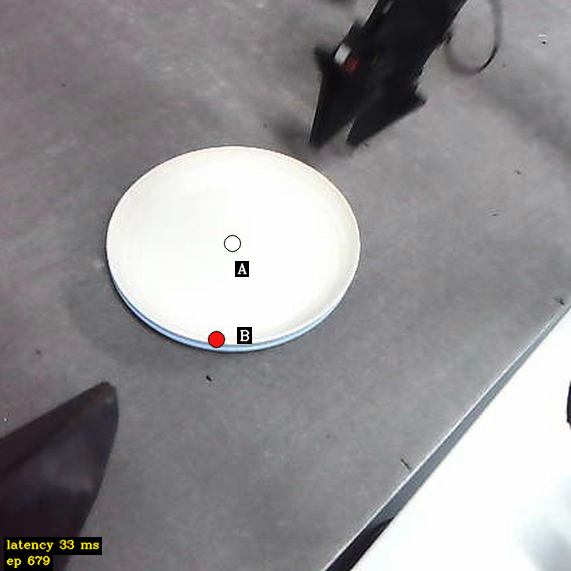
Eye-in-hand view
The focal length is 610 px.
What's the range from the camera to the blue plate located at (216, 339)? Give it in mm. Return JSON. {"value_mm": 464}
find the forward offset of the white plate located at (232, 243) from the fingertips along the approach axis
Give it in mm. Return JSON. {"value_mm": 381}
